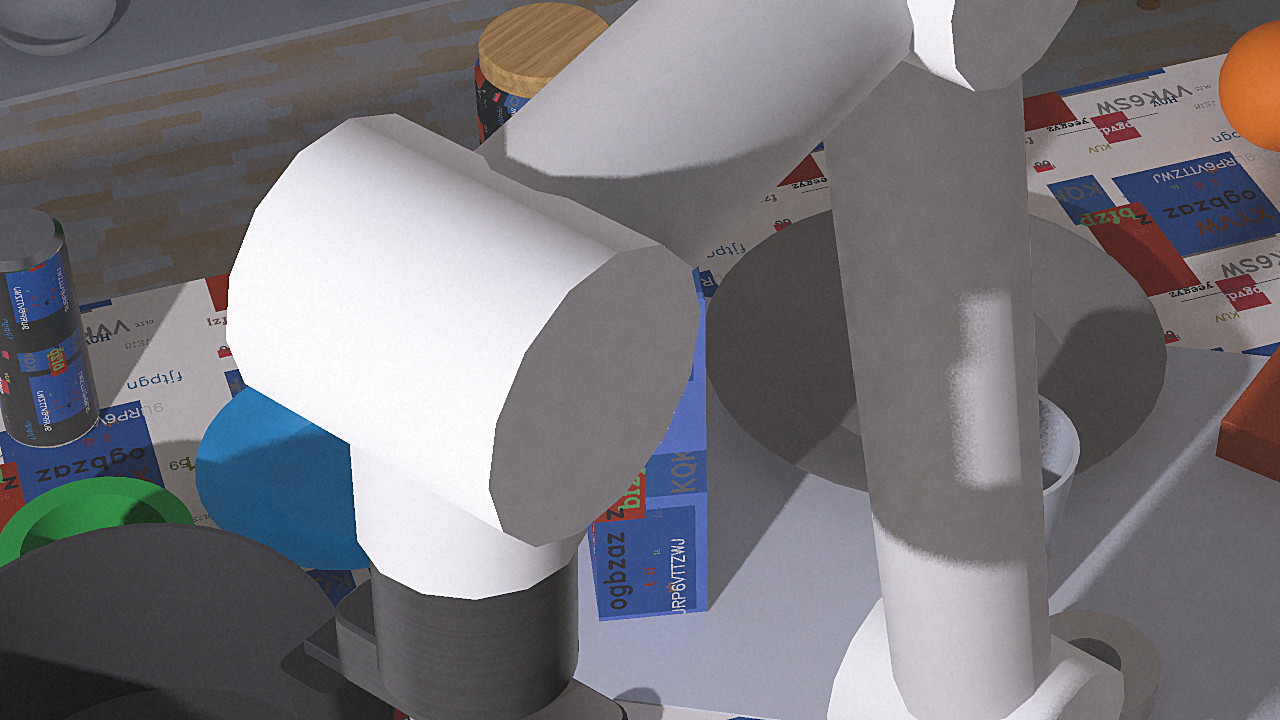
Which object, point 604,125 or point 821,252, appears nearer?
point 604,125

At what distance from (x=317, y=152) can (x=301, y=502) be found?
0.771m

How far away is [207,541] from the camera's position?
132.7 cm

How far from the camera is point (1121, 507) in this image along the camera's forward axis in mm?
1481

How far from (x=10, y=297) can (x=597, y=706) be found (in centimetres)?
73.1

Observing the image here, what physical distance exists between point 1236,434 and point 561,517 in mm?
826

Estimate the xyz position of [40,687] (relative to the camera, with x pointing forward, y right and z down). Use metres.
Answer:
(1.360, -0.294, 0.160)

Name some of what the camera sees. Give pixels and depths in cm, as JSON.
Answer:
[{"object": "can", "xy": [41, 335], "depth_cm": 148.0}]

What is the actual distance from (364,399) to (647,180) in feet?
0.320

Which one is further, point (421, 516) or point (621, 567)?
point (621, 567)

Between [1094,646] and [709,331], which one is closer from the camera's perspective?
[1094,646]

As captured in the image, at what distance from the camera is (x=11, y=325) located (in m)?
1.472

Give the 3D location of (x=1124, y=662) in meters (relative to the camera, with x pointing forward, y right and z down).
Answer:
(1.373, 0.240, 0.150)

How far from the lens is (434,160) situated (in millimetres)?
735

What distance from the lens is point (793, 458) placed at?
148.6cm

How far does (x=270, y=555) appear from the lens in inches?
51.61

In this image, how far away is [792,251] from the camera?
162.2 cm

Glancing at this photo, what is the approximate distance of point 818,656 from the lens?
1.406m
